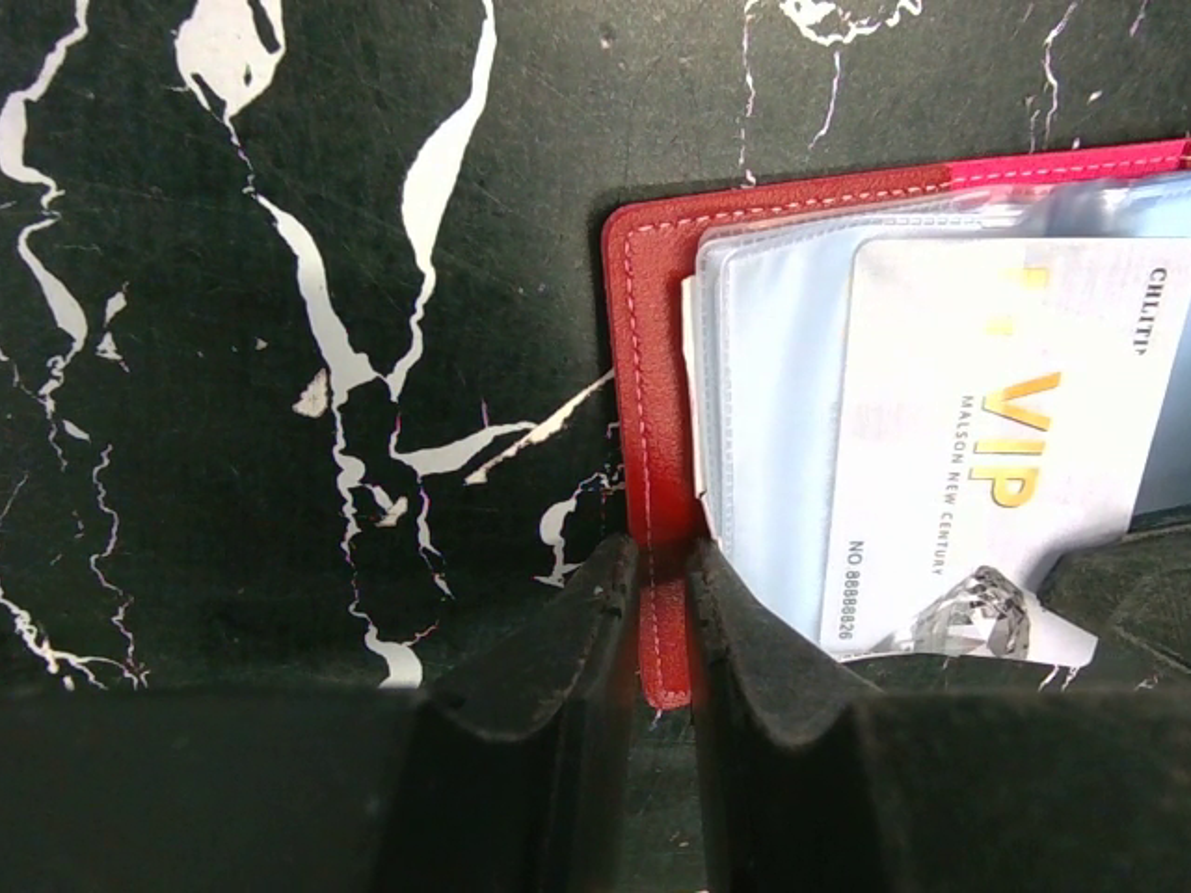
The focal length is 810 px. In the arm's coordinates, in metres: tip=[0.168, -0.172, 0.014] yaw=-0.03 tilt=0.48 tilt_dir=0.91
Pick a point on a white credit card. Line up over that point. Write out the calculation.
White credit card: at (1017, 333)
Going straight down, the gripper lands at: (657, 549)
Gap right in the image ≈ 0.058 m
Gap up in the image ≈ 0.042 m
Image right, in the arm's axes = (cos(yaw), sin(yaw)) = (cos(-0.03), sin(-0.03)) = (1.000, -0.030)
Image up, in the arm's axes = (-sin(yaw), cos(yaw)) = (0.030, 1.000)
Move = gap right × image right + gap up × image up = 0.058 × (1.000, -0.030) + 0.042 × (0.030, 1.000) = (0.059, 0.040) m
Target = tip + move = (0.168, -0.172) + (0.059, 0.040) = (0.227, -0.132) m
Length of the move = √(0.059² + 0.040²) = 0.071 m
Lined up before the move (within 0.02 m)? 0.071 ≥ 0.02, so no
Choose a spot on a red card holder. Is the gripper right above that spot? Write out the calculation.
Red card holder: at (654, 231)
Going straight down, the gripper lands at: (657, 549)
Gap right in the image ≈ -0.001 m
Gap up in the image ≈ 0.059 m
Image right, in the arm's axes = (cos(yaw), sin(yaw)) = (cos(-0.03), sin(-0.03)) = (1.000, -0.030)
Image up, in the arm's axes = (-sin(yaw), cos(yaw)) = (0.030, 1.000)
Move = gap right × image right + gap up × image up = -0.001 × (1.000, -0.030) + 0.059 × (0.030, 1.000) = (0.001, 0.059) m
Target = tip + move = (0.168, -0.172) + (0.001, 0.059) = (0.169, -0.113) m
Length of the move = √(0.001² + 0.059²) = 0.059 m
Lined up (within 0.02 m)? 0.059 ≥ 0.02, so no
